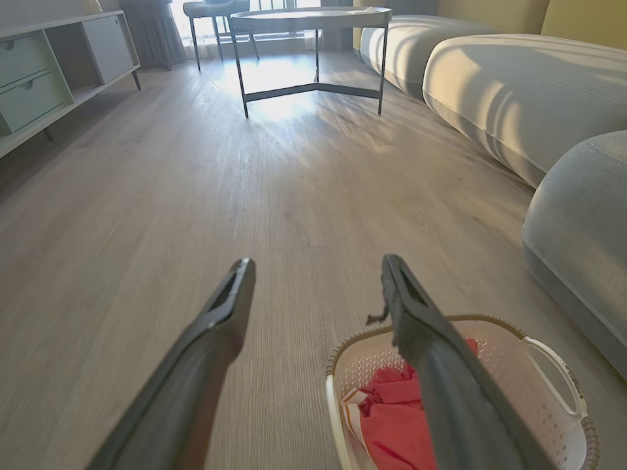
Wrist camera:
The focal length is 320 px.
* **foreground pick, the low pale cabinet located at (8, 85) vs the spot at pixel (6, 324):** spot at pixel (6, 324)
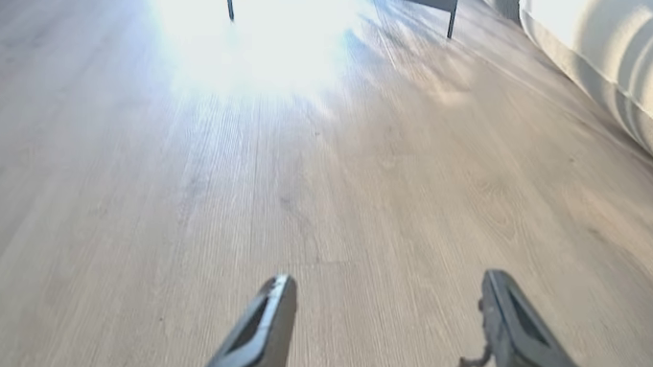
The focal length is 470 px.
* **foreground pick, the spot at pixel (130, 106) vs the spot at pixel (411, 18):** spot at pixel (130, 106)
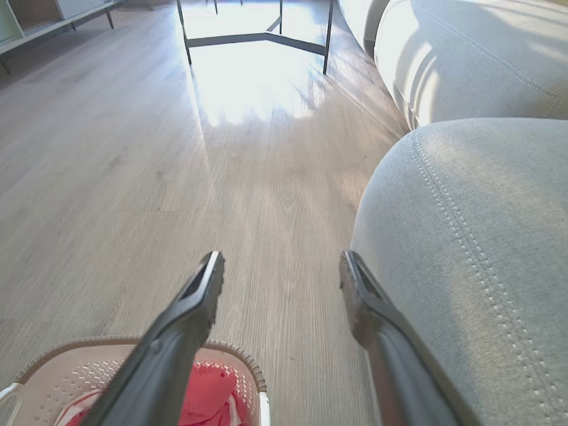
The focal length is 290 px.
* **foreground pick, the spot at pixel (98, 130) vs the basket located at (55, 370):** basket located at (55, 370)
